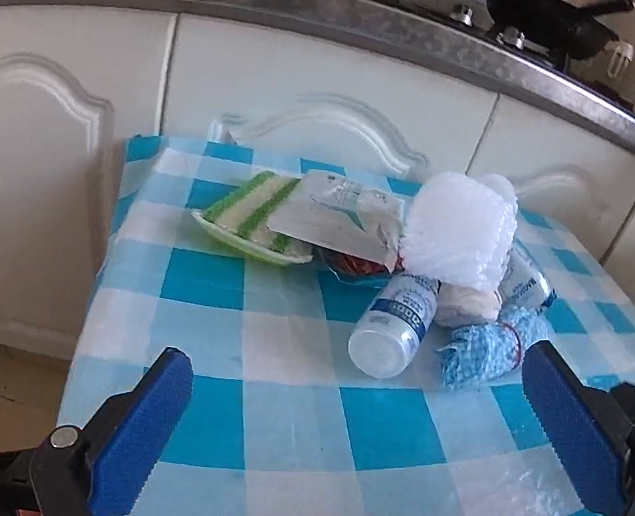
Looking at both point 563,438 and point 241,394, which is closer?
point 563,438

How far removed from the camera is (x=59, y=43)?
0.361m

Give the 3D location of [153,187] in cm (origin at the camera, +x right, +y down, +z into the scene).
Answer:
(-15.1, -6.2, 35.0)

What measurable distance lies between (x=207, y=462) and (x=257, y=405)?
4.5cm

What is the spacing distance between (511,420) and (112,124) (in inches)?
20.02

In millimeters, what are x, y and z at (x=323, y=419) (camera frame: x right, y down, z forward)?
(2, 90, 214)

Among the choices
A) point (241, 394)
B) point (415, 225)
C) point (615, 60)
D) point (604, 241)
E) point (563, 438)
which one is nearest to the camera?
point (563, 438)

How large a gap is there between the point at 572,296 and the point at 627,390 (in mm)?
299

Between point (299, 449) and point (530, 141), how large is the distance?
52.3cm

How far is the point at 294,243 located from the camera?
0.952ft

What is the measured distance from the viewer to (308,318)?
0.276m

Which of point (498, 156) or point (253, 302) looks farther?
point (498, 156)

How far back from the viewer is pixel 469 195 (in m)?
0.241

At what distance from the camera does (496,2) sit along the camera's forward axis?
63.0 cm

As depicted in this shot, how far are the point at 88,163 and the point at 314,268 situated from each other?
35.0 centimetres

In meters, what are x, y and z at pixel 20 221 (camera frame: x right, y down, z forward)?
(-0.448, -0.046, 0.493)

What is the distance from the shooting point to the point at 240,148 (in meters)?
0.464

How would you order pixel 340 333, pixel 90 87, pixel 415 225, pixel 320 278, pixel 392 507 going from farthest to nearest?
pixel 90 87 > pixel 320 278 > pixel 340 333 > pixel 415 225 > pixel 392 507

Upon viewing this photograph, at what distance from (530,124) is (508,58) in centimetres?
12.4

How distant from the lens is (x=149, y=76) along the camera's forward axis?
16.08 inches

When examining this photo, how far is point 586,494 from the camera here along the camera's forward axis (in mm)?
64

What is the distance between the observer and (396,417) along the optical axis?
22.7 cm

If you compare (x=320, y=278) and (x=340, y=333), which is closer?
(x=340, y=333)
